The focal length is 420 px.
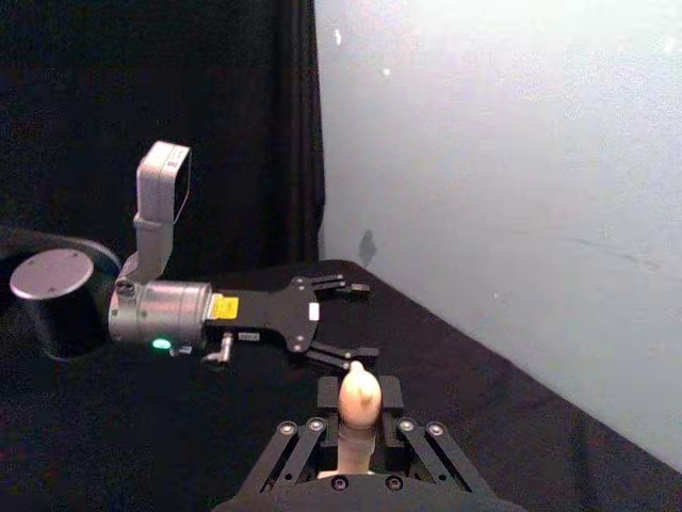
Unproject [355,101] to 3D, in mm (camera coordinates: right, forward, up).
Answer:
(32, 804, 296)

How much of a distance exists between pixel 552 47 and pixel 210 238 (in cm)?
75.0

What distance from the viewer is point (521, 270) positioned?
1.667 ft

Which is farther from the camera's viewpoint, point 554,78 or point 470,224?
point 470,224

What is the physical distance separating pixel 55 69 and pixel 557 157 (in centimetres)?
82.2

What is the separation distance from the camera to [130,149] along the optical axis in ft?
2.708

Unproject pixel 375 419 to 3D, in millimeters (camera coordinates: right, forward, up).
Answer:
(13, 146, -57)

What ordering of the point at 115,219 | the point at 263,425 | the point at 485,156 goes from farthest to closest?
the point at 115,219 > the point at 485,156 > the point at 263,425

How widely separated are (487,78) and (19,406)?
0.648m

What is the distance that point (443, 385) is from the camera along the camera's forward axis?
1.606 feet

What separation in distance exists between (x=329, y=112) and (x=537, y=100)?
528 millimetres

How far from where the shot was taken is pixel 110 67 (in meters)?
0.775

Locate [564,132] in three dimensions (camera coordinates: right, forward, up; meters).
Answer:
(0.235, 0.434, 0.129)

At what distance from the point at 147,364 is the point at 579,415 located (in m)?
0.504

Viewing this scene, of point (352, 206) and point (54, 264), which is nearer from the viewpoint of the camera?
point (54, 264)

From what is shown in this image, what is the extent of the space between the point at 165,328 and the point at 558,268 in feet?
1.331

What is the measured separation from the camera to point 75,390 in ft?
1.550

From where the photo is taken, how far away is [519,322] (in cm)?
52.0

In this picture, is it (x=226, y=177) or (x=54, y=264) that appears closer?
(x=54, y=264)

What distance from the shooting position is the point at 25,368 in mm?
510

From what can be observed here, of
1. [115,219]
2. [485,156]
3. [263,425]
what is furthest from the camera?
[115,219]

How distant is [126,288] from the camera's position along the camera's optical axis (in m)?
0.329

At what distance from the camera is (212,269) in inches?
38.34
